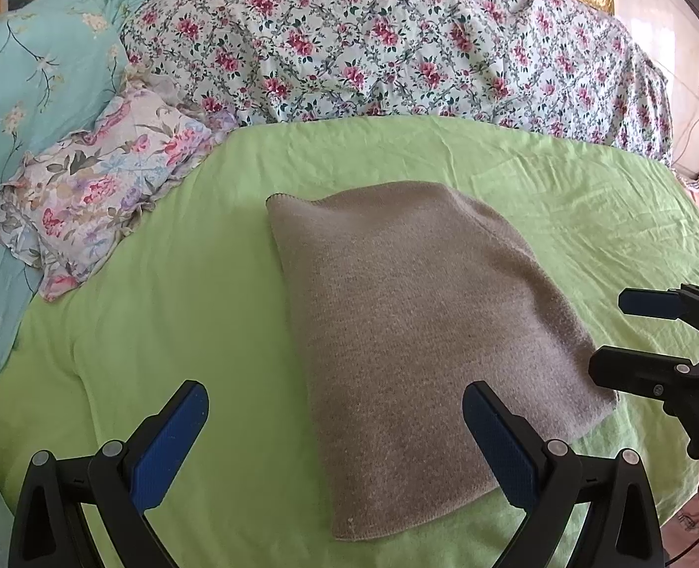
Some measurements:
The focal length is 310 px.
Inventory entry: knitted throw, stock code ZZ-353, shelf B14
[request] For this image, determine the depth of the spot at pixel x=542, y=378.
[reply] ~0.178 m
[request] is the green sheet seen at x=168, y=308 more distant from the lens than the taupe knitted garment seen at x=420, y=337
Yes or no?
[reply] yes
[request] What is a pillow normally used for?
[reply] resting the head
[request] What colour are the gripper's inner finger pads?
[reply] dark blue
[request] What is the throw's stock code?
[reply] ZZ-353
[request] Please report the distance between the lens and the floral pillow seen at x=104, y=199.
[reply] ~0.321 m
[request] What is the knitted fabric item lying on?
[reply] a green sheet
